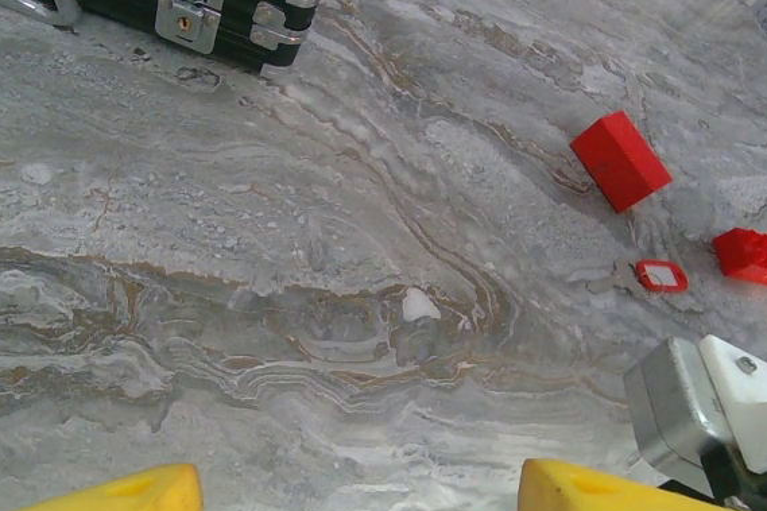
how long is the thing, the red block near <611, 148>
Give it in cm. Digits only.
5.8
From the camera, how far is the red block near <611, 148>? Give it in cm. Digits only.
34.8
